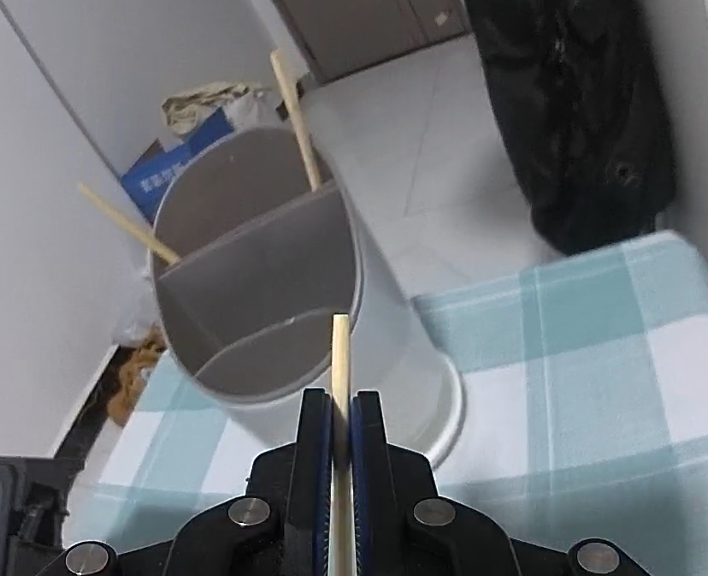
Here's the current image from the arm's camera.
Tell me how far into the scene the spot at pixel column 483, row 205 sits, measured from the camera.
1.17 meters.

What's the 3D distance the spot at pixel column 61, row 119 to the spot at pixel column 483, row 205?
1.13 meters.

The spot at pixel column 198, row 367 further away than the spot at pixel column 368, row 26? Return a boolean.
False

